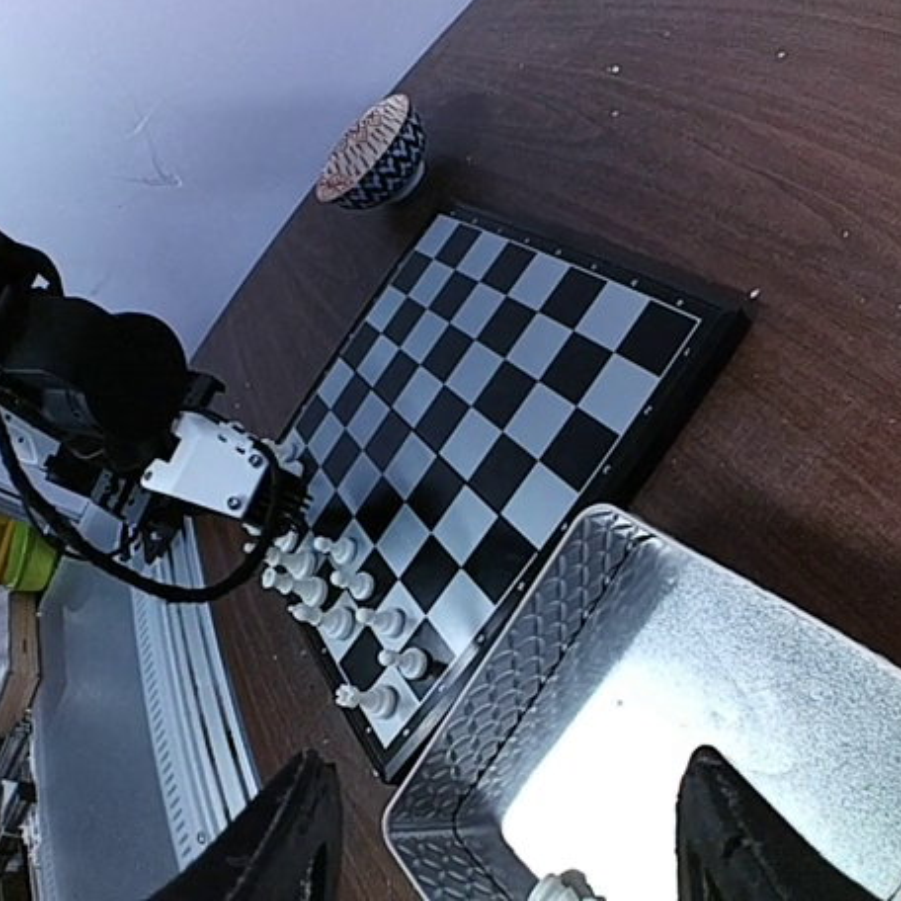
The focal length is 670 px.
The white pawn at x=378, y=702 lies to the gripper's left.
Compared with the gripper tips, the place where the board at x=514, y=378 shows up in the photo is higher.
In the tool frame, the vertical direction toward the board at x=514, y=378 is down.
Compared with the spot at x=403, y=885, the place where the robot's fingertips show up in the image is higher.
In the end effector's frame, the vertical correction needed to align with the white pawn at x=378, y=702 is 16.9 centimeters down.
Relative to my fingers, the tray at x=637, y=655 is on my right.
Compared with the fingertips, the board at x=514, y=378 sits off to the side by 0.9 centimeters right.
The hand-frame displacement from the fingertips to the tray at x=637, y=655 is 5.7 centimeters right, 10.4 centimeters down and 13.6 centimeters forward.
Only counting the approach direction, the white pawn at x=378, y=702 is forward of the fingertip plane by 17.0 centimeters.
